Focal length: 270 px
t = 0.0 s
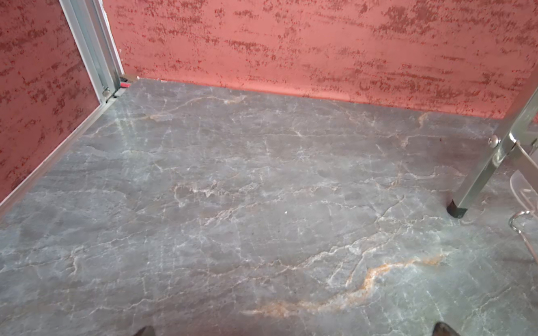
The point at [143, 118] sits 358 millimeters from the camera.
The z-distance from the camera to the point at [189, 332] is 181 millimeters.
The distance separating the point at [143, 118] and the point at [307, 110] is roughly 212 millimeters.
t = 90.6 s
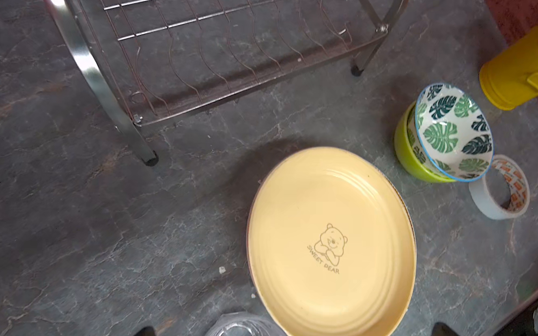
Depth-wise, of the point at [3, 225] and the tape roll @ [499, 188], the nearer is the point at [3, 225].
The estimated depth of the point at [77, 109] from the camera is 326 millimeters.
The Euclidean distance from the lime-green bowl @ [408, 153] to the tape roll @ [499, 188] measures 218 millimeters.
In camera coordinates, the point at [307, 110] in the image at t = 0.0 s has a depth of 391 millimeters.
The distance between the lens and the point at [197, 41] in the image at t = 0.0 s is 425 millimeters.
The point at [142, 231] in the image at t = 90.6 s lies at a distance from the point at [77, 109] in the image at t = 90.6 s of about 146 millimeters.
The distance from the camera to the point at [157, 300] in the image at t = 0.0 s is 197 millimeters.
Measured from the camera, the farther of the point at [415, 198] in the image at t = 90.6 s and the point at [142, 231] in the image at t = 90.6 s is the point at [415, 198] in the image at t = 90.6 s.
